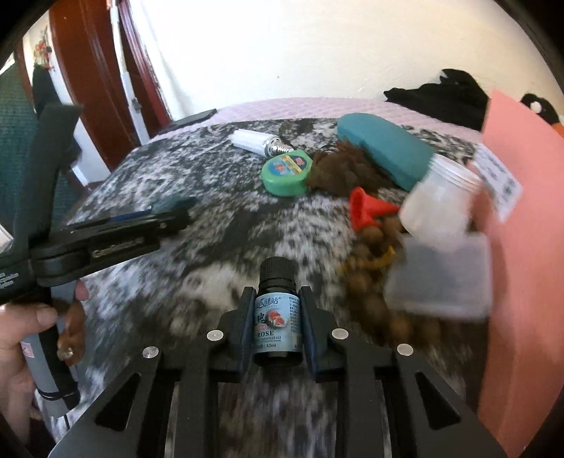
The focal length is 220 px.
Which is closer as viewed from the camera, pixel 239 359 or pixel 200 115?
pixel 239 359

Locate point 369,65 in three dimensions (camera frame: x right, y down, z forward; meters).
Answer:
(0.238, -0.447, 0.384)

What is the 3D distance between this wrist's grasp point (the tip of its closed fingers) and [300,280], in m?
0.03

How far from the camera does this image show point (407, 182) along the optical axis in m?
0.18

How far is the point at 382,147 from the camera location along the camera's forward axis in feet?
0.66

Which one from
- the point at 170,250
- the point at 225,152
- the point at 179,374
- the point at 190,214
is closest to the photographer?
the point at 179,374

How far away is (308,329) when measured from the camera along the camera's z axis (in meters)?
0.08

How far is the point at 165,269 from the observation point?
0.596 feet

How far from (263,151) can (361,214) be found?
15.7 centimetres

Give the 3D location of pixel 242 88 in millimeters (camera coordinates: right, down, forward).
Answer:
(-110, -480, 562)

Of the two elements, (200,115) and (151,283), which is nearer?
(151,283)

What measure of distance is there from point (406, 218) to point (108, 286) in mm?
293

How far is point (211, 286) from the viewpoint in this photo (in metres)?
0.16

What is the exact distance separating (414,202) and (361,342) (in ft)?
0.39

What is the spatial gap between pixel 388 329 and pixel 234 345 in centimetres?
9.0

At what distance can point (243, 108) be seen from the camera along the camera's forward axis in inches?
18.22

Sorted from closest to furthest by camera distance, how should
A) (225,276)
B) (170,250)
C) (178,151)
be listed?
(225,276) → (170,250) → (178,151)

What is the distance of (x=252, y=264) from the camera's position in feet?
0.56

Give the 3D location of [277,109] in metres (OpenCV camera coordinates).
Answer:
(0.001, -0.279, 0.405)

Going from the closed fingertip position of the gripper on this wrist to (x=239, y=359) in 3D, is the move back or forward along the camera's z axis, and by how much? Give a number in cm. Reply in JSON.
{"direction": "back", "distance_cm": 6.1}

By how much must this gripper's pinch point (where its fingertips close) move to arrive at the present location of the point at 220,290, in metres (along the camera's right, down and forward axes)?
(-0.045, 0.003, 0.031)

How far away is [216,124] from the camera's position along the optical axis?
0.41 metres

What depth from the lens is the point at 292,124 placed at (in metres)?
0.33

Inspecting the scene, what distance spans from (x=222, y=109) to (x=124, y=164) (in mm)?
289

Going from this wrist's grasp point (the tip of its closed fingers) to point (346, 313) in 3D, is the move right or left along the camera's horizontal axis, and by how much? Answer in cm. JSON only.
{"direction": "right", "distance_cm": 4.5}

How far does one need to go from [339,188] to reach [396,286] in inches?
4.25

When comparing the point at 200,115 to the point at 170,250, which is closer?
the point at 170,250
